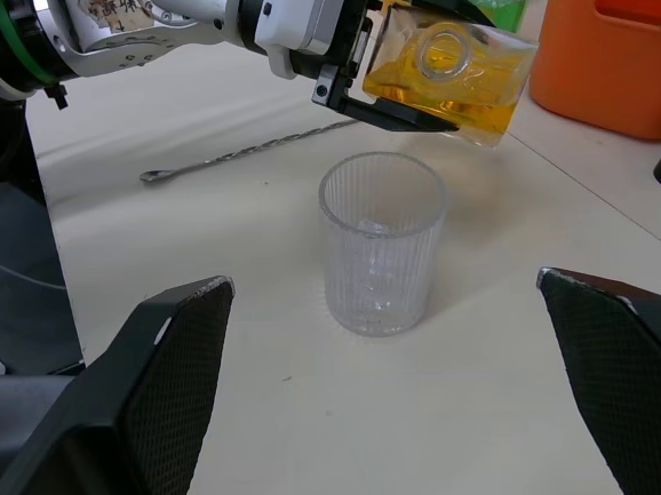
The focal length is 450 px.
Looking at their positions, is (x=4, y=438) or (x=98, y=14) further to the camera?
(x=4, y=438)

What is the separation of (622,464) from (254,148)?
378 millimetres

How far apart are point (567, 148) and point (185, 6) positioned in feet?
1.110

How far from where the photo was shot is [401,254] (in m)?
0.226

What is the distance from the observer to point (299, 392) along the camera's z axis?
0.258 meters

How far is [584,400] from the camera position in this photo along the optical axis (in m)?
0.085

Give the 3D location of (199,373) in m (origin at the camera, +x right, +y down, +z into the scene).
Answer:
(-0.024, 0.023, 0.081)

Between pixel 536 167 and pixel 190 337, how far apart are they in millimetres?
383

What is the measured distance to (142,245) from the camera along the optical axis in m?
0.336

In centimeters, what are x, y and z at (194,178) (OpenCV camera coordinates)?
(-11.5, -5.8, 38.5)

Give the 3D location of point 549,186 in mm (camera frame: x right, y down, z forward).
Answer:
(184, -51, 371)

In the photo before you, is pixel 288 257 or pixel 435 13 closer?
pixel 435 13

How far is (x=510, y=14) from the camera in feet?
1.426

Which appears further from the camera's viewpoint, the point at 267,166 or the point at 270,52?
the point at 267,166

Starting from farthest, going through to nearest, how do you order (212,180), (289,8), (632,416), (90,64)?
(212,180) → (90,64) → (289,8) → (632,416)

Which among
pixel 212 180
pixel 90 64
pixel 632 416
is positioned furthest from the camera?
pixel 212 180

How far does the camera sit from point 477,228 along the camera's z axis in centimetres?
34.2

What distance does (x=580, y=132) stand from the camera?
16.62 inches

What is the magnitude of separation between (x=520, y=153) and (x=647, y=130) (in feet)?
0.383

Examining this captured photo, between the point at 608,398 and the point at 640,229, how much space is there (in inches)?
12.75

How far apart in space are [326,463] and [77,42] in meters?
0.285

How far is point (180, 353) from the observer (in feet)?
0.237

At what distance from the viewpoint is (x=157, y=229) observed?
347mm
